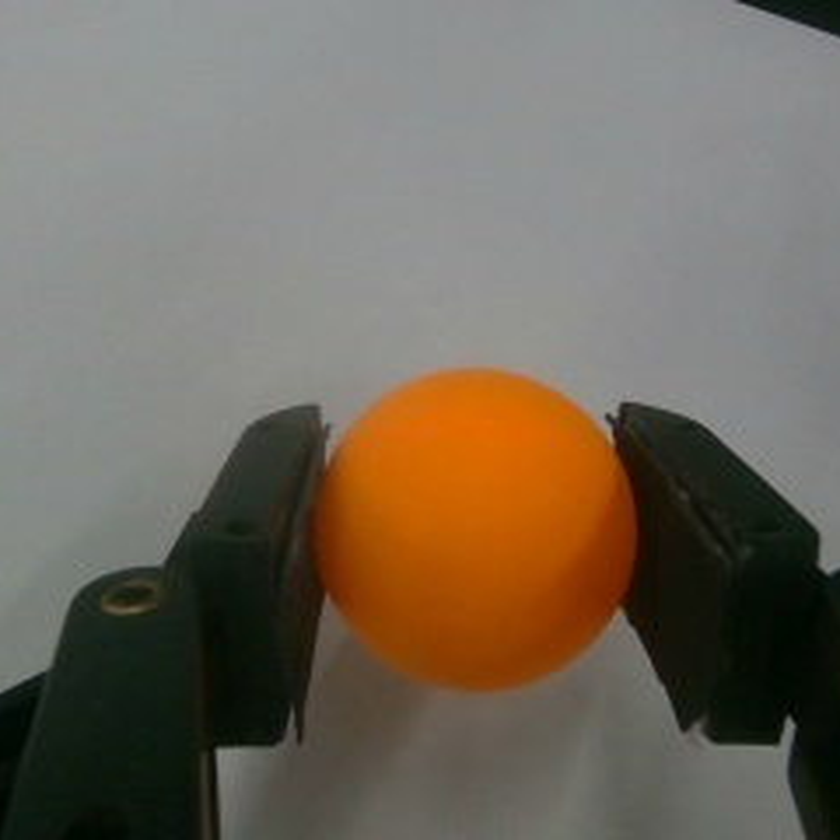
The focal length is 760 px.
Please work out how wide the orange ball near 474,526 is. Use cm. Probably around 3.2 cm.
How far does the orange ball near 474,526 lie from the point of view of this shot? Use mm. Maybe 68 mm.
